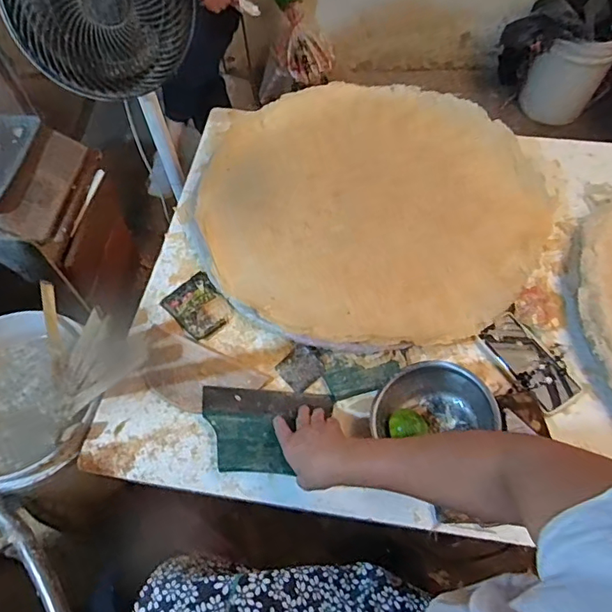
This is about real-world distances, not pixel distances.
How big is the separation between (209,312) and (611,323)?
634 millimetres

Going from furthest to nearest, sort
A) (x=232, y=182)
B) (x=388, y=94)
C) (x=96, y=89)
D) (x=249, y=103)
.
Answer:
(x=249, y=103) > (x=388, y=94) > (x=232, y=182) > (x=96, y=89)

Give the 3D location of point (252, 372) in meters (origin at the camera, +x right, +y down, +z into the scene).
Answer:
(-0.083, 0.103, 0.767)

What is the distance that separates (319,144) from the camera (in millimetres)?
982

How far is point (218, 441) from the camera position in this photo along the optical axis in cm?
70.6

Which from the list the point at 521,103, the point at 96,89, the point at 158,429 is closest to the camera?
the point at 158,429

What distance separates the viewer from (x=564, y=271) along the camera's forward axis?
0.850 m

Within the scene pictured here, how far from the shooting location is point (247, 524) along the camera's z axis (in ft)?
3.560

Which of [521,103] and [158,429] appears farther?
[521,103]

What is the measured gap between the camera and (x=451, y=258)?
0.837 meters

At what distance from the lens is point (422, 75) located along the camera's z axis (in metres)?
2.168

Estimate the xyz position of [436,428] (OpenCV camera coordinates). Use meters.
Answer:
(0.187, 0.176, 0.706)

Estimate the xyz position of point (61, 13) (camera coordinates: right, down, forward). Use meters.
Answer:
(-0.366, -0.437, 0.734)

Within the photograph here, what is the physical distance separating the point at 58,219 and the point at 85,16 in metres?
0.584

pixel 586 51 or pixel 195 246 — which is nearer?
pixel 195 246

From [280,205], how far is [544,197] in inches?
18.70

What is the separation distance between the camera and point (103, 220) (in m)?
1.418

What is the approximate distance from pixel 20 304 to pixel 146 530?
24.26 inches

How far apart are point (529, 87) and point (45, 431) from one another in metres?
2.084

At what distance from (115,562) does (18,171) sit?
929 millimetres

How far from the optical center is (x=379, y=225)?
87.8 cm

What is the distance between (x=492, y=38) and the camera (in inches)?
79.94
